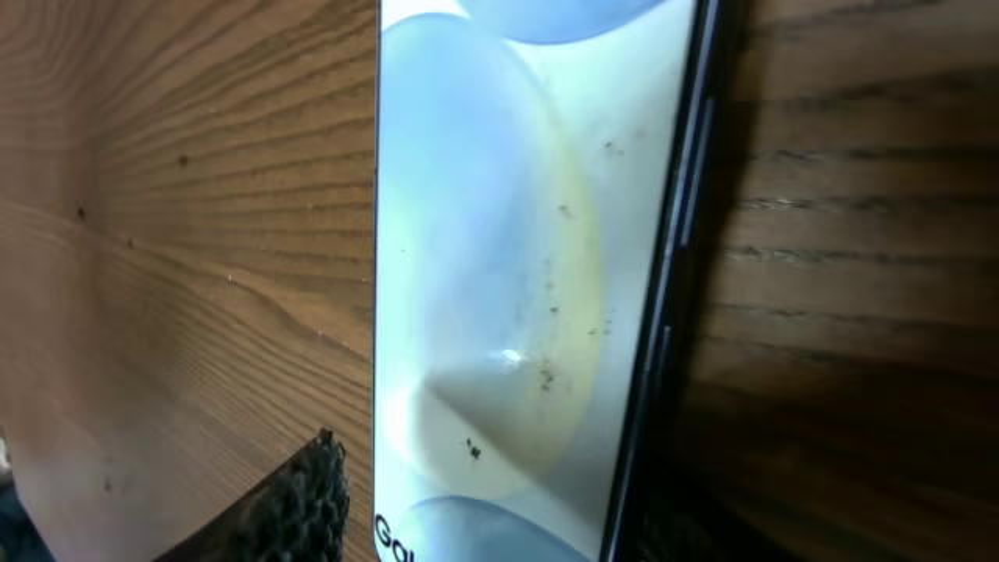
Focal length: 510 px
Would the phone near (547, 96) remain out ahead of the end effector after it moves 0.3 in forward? Yep.
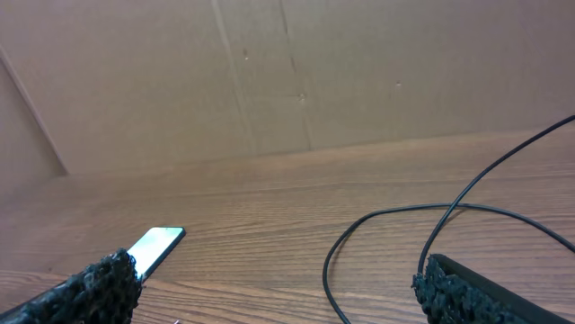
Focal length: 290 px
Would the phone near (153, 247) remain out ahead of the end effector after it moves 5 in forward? Yep.
